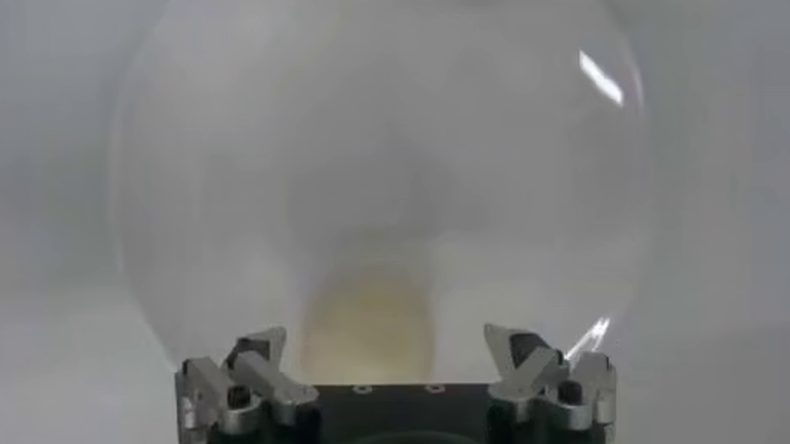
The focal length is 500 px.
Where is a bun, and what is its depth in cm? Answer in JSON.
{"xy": [368, 322], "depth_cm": 30.0}
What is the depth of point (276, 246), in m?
0.289
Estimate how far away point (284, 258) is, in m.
0.291
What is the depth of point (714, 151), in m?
0.335
